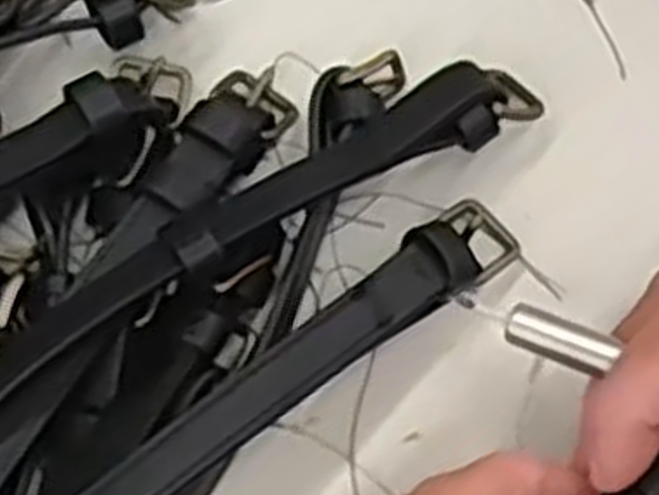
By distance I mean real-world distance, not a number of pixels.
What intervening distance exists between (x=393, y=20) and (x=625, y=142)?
0.074 meters

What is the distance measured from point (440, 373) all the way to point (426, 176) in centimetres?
5.3

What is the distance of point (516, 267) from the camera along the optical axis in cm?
33.2

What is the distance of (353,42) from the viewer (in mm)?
356

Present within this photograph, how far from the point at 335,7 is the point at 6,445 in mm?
147

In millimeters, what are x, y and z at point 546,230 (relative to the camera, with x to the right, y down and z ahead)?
(58, -4, 332)

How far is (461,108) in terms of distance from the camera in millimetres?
323

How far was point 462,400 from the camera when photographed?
326 millimetres

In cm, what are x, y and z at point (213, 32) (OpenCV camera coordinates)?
(-3.3, -6.1, 36.1)

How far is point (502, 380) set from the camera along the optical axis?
32.5 centimetres

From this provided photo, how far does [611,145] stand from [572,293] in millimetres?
42

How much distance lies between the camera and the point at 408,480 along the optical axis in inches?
12.72

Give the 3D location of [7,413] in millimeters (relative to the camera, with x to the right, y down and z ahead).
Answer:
(-75, 39, 306)

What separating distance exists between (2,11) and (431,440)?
0.517 feet

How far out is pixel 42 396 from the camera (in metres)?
0.310

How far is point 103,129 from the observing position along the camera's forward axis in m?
0.314

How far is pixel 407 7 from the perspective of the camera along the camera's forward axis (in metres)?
0.355
